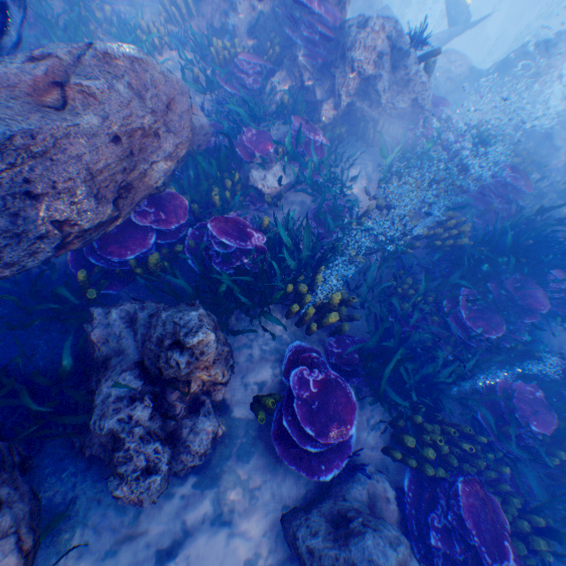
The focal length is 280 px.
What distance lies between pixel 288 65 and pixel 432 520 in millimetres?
9880

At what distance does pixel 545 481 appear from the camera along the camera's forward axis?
5391 mm

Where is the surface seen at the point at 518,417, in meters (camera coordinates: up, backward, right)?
(-2.44, -5.12, 4.26)

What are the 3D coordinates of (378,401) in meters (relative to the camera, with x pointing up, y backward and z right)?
(-1.92, -4.59, 1.56)

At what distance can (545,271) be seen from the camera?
6.04m

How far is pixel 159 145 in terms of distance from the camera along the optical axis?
4.34 m

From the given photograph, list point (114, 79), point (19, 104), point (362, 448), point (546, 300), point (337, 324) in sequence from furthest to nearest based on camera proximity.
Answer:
point (546, 300) → point (337, 324) → point (362, 448) → point (114, 79) → point (19, 104)

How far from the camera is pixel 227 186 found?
6262mm

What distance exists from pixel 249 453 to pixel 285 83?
8.43 m

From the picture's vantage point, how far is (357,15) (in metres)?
14.6

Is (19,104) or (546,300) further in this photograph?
(546,300)

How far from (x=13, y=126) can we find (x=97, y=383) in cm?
297

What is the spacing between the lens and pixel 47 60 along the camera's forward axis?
351cm

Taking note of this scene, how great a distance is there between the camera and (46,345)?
3.84 m

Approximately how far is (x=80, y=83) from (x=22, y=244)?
208cm

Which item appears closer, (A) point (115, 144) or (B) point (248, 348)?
(A) point (115, 144)

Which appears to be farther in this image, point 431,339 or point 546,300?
point 546,300

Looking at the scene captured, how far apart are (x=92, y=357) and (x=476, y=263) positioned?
24.0 ft

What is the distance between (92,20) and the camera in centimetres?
770

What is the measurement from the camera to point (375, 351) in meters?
5.51

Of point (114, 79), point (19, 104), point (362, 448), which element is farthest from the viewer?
point (362, 448)

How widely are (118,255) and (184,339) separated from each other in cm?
250

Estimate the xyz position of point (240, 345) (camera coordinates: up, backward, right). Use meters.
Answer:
(-1.02, -4.64, -0.70)
